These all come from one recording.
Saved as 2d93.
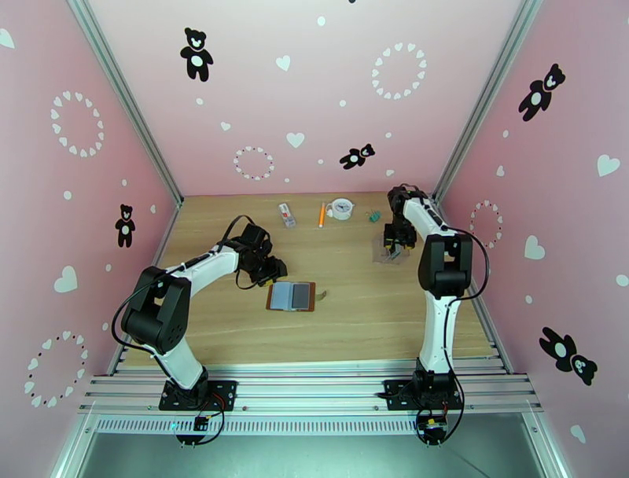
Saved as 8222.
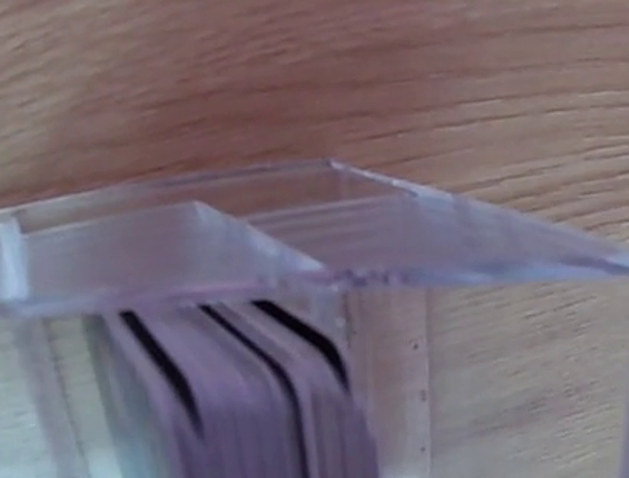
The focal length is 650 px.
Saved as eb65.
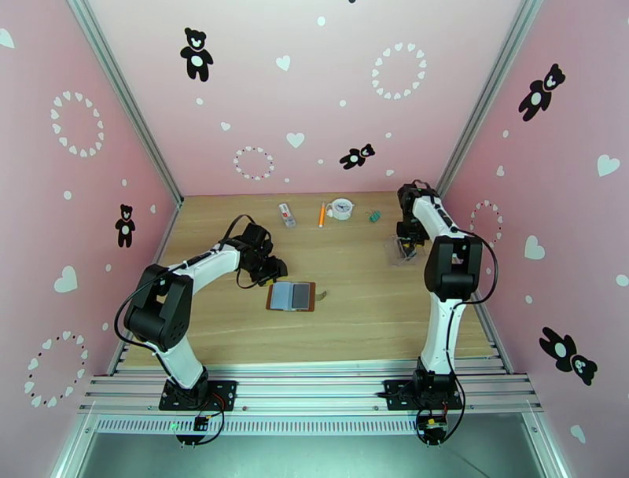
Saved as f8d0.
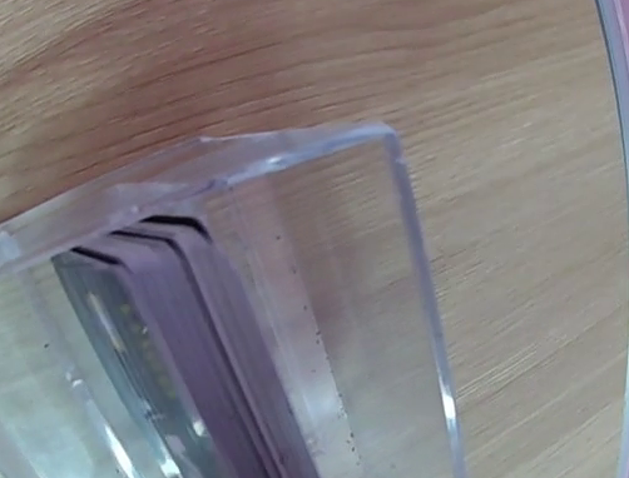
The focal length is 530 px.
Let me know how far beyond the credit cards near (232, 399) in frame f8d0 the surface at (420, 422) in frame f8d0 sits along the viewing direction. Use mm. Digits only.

106

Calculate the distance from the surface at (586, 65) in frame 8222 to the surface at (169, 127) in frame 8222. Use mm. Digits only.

80

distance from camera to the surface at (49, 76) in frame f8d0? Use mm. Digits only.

119

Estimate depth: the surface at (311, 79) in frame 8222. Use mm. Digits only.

113

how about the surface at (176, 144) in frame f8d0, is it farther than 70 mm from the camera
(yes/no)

yes

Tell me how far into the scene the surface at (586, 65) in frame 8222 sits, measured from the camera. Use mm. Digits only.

117

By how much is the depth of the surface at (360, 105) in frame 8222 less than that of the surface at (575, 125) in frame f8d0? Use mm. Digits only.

59

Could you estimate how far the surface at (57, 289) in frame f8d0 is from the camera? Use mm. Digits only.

126

